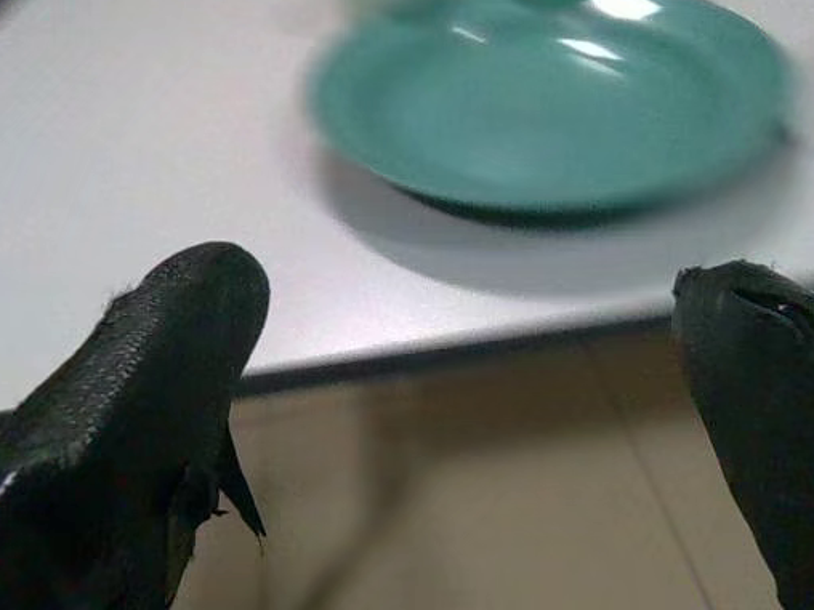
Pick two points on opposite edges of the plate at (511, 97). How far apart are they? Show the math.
True size ≈ 21.8 cm
Endpoints: (311, 105), (788, 86)
Size in pixels = √((788 - 311)² + (105 - 86)²) = 477 px
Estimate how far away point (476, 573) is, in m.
0.79
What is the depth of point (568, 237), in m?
0.28
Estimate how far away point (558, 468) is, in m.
0.86
